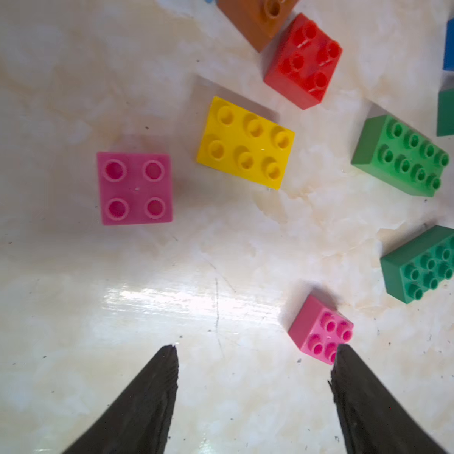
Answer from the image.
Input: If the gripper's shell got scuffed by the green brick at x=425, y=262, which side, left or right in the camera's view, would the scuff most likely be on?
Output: Right
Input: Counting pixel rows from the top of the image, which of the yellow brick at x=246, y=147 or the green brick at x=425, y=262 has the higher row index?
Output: The green brick
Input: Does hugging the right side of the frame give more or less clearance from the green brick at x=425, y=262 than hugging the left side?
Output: Less
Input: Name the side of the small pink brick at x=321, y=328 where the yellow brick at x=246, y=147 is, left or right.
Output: Left
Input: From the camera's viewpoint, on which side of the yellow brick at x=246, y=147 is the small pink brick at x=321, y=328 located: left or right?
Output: Right
